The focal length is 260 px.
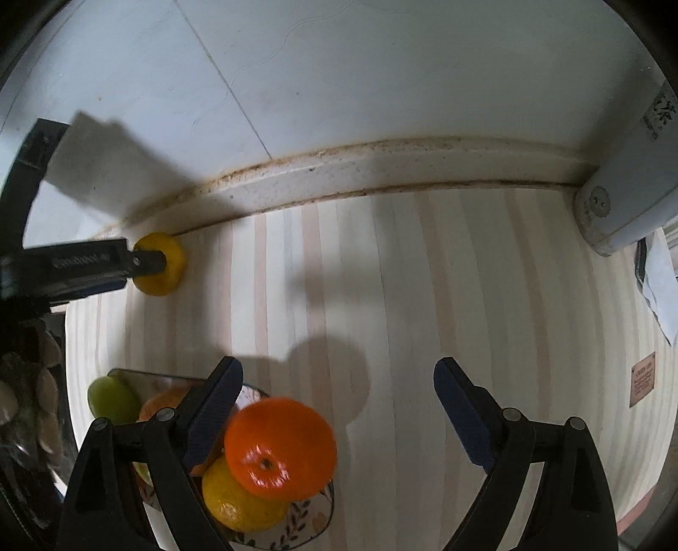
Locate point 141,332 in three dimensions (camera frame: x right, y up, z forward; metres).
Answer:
(-0.208, -0.046, 0.219)

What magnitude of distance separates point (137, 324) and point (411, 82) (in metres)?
0.324

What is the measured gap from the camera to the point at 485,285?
0.179 metres

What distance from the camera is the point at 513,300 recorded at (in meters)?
0.172

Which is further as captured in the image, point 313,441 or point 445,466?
point 445,466

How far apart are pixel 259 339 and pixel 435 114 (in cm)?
21.1

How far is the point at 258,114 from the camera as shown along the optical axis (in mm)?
131

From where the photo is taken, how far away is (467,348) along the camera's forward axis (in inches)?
6.76

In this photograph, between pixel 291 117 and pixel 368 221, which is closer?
pixel 291 117

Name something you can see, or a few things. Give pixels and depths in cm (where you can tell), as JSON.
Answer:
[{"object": "patterned bowl", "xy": [305, 521]}, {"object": "green fruit", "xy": [111, 401]}, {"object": "yellow citrus", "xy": [237, 505]}, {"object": "orange", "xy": [280, 449], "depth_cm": 10.3}]

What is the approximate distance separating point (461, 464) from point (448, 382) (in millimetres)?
127

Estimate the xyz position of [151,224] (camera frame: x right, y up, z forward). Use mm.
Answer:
(-185, 63, 207)

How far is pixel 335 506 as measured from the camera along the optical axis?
0.517ft

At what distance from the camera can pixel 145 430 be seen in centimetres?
5.4

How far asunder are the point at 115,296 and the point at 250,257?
203mm

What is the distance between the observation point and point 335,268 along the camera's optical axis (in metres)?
0.200

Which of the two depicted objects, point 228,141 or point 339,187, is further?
point 339,187

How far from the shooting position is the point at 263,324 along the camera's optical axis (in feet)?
0.655
